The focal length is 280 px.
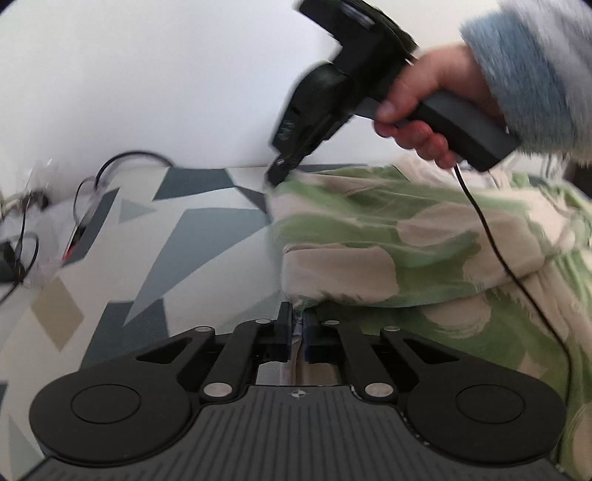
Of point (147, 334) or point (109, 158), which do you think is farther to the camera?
point (109, 158)

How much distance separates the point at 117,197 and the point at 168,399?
340 millimetres

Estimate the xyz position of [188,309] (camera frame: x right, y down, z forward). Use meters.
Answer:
(-0.076, 0.045, 0.178)

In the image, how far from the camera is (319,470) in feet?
0.121

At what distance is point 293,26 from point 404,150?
0.251 m

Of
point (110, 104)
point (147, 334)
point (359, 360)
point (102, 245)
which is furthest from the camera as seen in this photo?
point (110, 104)

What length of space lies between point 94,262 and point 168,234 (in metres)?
0.085

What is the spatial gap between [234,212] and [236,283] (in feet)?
0.348

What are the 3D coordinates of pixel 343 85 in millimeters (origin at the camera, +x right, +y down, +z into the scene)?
(27, -94, 142)

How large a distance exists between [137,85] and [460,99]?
37.9cm

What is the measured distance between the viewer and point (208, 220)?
10.60 inches

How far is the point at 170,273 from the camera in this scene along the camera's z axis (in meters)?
0.209

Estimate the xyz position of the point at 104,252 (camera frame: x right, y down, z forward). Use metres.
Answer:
(-0.196, 0.008, 0.232)

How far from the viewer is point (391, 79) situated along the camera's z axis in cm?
14.4

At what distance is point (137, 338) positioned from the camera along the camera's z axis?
0.518 feet

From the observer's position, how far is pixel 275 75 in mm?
317

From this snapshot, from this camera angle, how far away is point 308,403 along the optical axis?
0.056 meters

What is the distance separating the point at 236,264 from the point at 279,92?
0.823 ft

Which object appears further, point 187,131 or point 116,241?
point 187,131

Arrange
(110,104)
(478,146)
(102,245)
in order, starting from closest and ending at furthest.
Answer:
1. (478,146)
2. (102,245)
3. (110,104)

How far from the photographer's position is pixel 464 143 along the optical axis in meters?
0.138

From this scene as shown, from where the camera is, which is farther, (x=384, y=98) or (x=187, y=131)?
(x=187, y=131)

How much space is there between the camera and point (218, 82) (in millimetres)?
311
